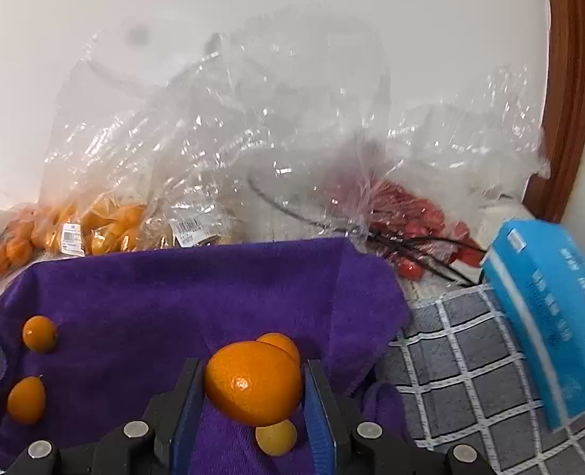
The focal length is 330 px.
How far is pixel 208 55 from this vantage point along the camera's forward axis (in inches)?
12.25

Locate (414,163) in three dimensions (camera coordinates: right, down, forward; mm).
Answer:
(128, -80, 321)

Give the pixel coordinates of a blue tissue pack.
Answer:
(564,317)

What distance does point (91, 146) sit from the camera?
0.29 meters

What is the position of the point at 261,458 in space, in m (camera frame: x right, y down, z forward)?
(-0.015, 0.128, 0.158)

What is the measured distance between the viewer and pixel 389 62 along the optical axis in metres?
0.33

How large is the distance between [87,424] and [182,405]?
0.17 m

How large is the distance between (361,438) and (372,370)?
11.2cm

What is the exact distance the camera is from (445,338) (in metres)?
0.22

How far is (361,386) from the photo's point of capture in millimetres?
171

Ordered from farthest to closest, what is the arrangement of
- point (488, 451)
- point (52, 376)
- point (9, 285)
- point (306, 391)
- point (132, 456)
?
point (9, 285) > point (52, 376) > point (488, 451) > point (306, 391) > point (132, 456)

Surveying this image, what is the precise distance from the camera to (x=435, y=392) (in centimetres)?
18.8

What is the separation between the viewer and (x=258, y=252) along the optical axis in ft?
0.86

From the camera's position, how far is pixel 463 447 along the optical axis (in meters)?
0.06

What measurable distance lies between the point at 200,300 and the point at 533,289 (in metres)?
0.26

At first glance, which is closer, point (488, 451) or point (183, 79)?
point (488, 451)

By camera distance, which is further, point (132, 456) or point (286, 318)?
point (286, 318)

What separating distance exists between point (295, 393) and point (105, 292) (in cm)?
24.0
